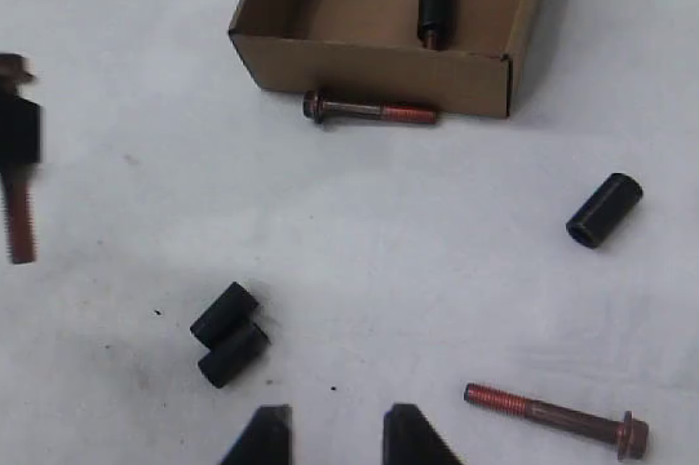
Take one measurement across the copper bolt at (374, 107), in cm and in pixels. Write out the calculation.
Real span ≈ 7.0 cm
Edge pixels: (302, 107), (433, 108)
Apparent span = sqrt((433 - 302)^2 + (108 - 107)^2) = 131 px
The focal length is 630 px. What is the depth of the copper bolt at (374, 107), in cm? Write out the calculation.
Distance from the camera = focal length * real span / apparent span = 630 * 7.0 / 131 = 33.7 cm
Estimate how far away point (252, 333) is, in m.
0.30
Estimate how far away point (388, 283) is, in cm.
30.9
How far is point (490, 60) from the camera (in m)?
0.29
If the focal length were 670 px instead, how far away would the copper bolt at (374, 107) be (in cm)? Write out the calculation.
Distance from the camera = focal length * real span / apparent span = 670 * 7.0 / 131 = 35.8 cm
